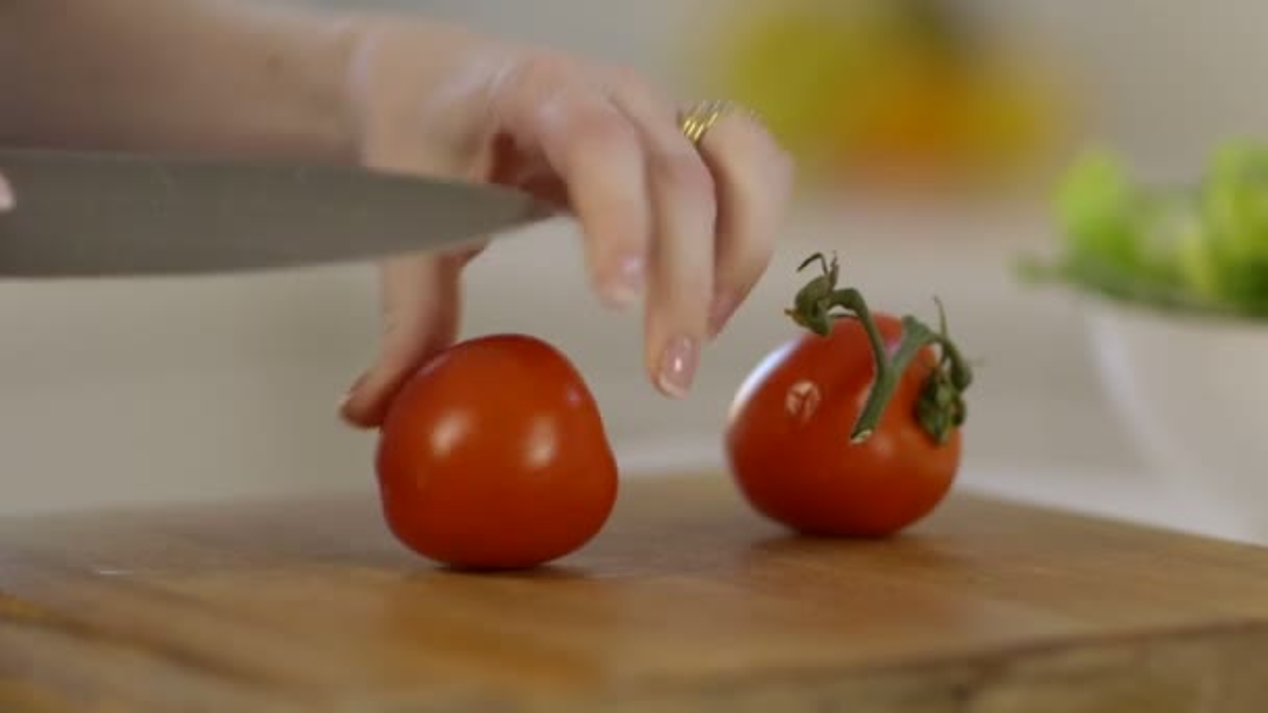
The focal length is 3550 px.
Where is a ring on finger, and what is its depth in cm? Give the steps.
Pixel: (705, 117)
Endpoints: (680, 128), (737, 105)
Apparent size = √((737 - 680)² + (128 - 105)²) = 61 px
Real size ≈ 1.7 cm
Distance = focal length × real size / apparent size = 3550 × 1.7 / 61 = 98.9 cm
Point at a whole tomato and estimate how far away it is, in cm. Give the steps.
Pixel: (849, 420)
Endpoints: (793, 528), (904, 317)
Apparent size = √((904 - 793)² + (528 - 317)²) = 238 px
Real size ≈ 6.6 cm
Distance = focal length × real size / apparent size = 3550 × 6.6 / 238 = 98.4 cm
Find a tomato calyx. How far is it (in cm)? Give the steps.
Pixel: (889, 367)
Endpoints: (797, 269), (962, 422)
Apparent size = √((962 - 797)² + (422 - 269)²) = 225 px
Real size ≈ 6.1 cm
Distance = focal length × real size / apparent size = 3550 × 6.1 / 225 = 96.2 cm
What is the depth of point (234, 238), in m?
0.906
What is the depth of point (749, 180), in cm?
95.1
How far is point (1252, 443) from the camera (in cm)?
116.2
